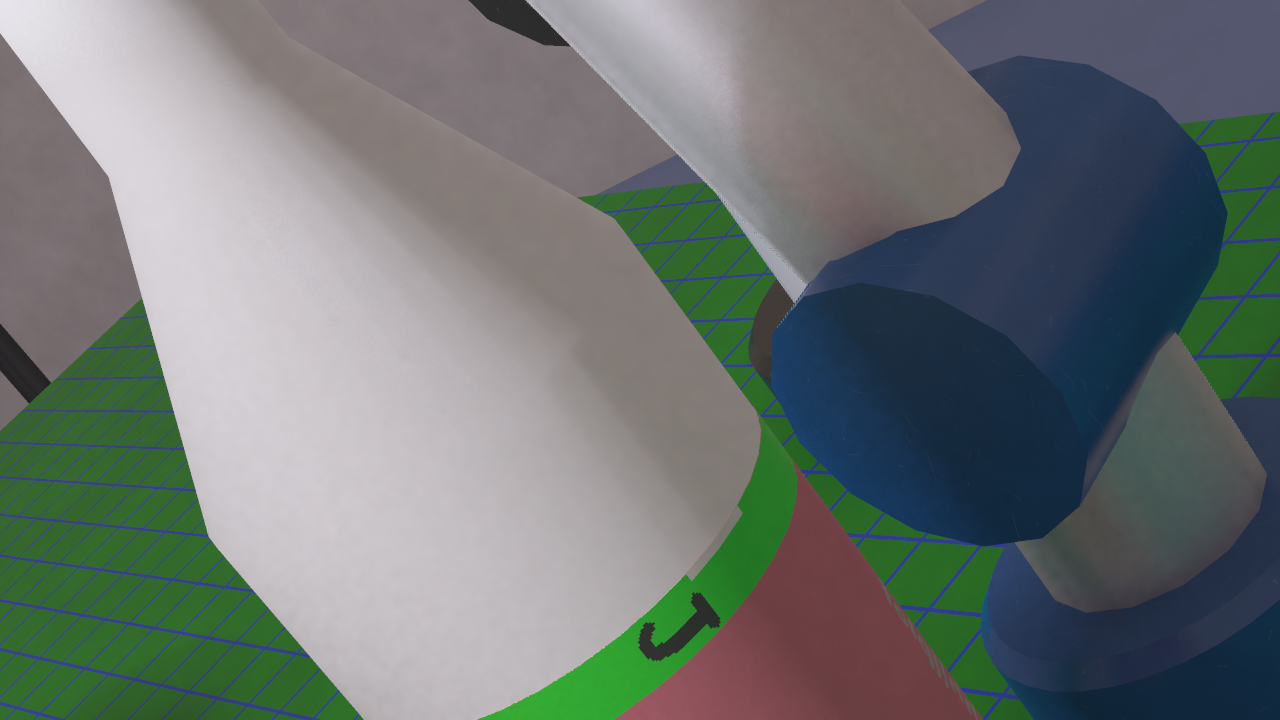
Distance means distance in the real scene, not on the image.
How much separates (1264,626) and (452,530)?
199mm

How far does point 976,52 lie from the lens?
2817mm

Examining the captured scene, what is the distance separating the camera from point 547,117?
10.332 feet

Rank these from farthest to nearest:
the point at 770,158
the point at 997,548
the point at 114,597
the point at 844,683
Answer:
1. the point at 114,597
2. the point at 997,548
3. the point at 770,158
4. the point at 844,683

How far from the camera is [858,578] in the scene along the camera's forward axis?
15.59 inches

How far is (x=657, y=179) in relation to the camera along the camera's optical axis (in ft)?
10.188

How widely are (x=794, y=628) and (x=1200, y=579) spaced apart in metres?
0.152

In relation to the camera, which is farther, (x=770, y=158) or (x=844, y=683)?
(x=770, y=158)

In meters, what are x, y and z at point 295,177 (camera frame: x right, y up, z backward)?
(-0.047, 0.025, -0.354)

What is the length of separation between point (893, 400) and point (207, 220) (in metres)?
0.172

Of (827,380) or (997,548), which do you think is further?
(997,548)

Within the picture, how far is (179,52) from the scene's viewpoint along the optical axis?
35.1 cm

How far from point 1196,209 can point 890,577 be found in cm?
17.5

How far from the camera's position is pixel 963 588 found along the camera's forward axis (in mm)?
624

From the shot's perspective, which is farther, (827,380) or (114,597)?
(114,597)

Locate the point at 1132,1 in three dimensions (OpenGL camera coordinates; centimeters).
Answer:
(50.3, 36.6, -267.2)

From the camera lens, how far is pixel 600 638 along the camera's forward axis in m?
0.364

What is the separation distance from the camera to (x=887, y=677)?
1.284 ft

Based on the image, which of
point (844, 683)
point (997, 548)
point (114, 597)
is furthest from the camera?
point (114, 597)

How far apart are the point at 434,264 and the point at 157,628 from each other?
0.596m

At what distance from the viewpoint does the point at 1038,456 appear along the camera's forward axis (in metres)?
0.477

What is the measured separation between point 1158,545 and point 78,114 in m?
0.239

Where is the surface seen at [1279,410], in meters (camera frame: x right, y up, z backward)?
(0.131, -0.010, -0.535)
